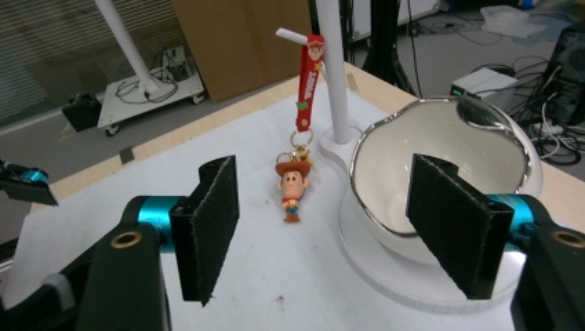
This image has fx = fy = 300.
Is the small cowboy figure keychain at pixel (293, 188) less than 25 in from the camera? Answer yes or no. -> yes
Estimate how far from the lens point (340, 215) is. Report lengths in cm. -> Estimated at 29.7 cm.
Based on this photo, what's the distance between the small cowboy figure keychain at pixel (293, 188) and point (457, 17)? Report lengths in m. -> Estimated: 2.550 m.
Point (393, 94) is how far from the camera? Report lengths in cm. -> Its depth is about 46.7 cm.
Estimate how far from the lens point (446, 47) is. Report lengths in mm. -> It's about 1929 mm away.
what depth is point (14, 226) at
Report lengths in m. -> 1.530 m, roughly.
